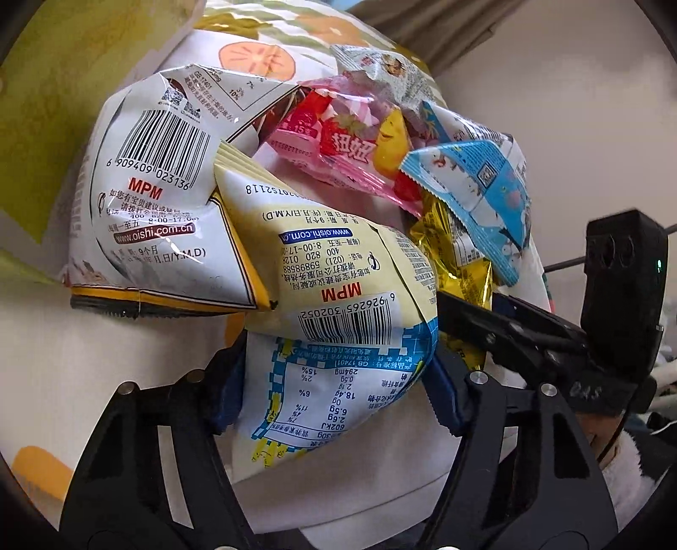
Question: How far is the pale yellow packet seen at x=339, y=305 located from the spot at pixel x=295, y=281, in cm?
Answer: Roughly 1.5 cm.

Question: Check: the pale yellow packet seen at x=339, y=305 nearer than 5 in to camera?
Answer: Yep.

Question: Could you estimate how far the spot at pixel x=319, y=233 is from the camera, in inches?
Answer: Roughly 3.0 in.

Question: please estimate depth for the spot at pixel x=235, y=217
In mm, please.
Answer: Roughly 76 mm.

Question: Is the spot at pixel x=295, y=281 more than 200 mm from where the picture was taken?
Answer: Nope.

